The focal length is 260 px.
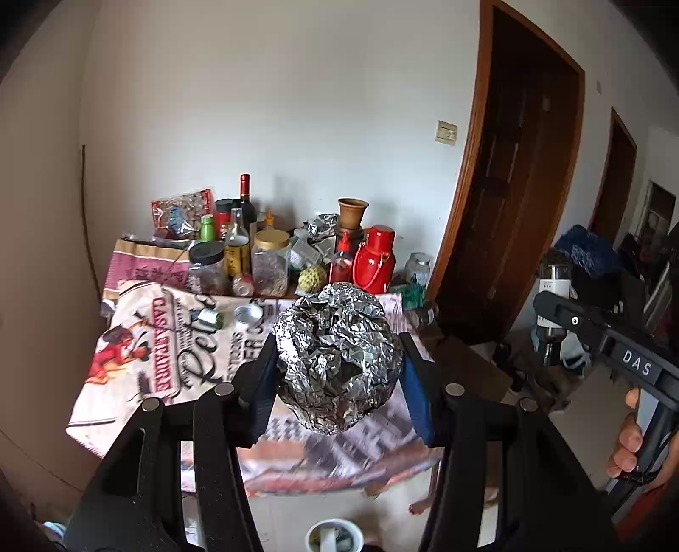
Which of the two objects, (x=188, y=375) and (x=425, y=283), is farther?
(x=425, y=283)

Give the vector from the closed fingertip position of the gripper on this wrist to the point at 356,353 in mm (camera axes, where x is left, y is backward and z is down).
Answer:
(-6, 38, -5)

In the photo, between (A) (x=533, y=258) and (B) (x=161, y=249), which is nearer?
(B) (x=161, y=249)

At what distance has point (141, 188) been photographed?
0.710m

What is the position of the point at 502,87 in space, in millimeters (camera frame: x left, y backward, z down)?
(-1142, -1204, -1305)

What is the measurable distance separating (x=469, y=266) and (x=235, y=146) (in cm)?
180.6

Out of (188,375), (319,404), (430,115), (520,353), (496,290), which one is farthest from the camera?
(496,290)

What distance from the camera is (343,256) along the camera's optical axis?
0.695 metres

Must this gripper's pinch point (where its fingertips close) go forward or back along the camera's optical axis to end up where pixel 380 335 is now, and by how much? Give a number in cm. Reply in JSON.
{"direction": "back", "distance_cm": 3.2}

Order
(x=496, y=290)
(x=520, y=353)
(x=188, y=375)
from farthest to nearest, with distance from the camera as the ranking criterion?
(x=496, y=290)
(x=520, y=353)
(x=188, y=375)

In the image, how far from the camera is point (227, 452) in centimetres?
4.8

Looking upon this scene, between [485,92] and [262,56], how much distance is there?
0.832m

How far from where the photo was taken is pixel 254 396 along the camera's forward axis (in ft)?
0.236

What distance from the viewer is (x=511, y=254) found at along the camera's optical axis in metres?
1.503

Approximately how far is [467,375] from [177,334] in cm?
93.5

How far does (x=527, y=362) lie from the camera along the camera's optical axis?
131.3 centimetres

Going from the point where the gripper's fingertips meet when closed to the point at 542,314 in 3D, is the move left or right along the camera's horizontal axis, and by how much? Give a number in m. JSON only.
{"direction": "right", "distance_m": 0.144}

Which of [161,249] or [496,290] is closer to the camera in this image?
[161,249]

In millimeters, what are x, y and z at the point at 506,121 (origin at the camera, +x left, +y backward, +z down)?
(-1141, -1288, -1039)

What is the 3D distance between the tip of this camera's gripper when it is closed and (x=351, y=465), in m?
0.327

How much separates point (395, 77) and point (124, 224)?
1135mm

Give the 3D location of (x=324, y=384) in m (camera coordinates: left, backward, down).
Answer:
(0.006, -0.085, 0.039)

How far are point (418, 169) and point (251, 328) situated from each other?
79.0 cm

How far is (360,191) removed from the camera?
2.982 feet

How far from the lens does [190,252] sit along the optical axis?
1.774 ft

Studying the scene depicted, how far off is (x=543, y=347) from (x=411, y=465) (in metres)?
0.384

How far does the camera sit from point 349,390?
0.281ft
